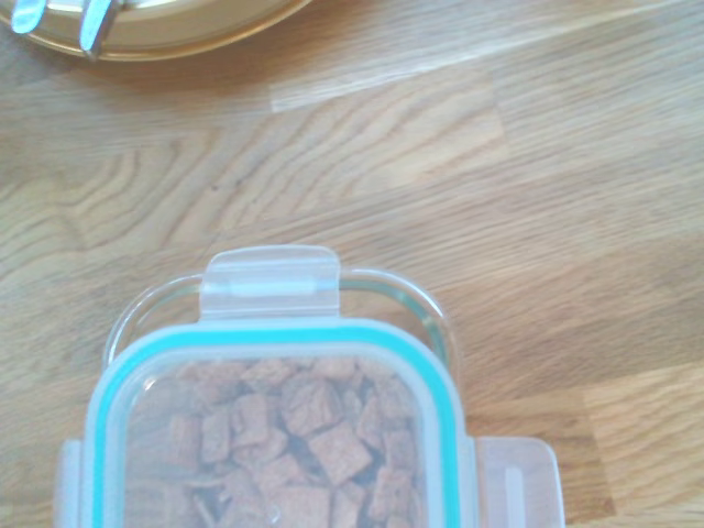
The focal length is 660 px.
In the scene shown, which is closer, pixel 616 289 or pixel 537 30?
pixel 616 289

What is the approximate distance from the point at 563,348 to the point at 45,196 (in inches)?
9.85

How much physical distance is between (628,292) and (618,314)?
10mm

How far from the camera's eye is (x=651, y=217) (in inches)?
10.94

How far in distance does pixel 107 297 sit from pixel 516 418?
0.190 meters

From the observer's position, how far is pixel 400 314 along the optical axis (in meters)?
0.284

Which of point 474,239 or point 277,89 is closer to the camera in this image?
point 474,239

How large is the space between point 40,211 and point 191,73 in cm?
9.9

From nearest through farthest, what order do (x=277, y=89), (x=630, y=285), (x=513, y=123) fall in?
(x=630, y=285) < (x=513, y=123) < (x=277, y=89)

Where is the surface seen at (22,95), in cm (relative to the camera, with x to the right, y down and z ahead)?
(-17.1, -8.7, 33.5)

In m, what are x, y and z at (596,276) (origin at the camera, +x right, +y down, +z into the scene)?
(0.098, 0.004, 0.277)

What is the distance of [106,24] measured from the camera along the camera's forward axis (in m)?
0.268

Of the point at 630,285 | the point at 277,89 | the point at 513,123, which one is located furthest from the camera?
the point at 277,89

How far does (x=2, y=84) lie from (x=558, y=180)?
0.278m

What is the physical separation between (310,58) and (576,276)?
15.9 cm

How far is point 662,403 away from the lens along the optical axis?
26.4cm

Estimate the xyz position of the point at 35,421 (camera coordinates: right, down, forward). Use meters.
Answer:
(-0.147, 0.069, 0.300)

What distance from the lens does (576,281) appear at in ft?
0.910

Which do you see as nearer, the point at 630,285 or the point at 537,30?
the point at 630,285

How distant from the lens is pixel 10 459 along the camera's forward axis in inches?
11.74

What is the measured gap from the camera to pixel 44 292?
0.312 metres

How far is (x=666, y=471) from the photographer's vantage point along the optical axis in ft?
0.849

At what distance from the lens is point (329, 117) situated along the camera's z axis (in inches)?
12.12
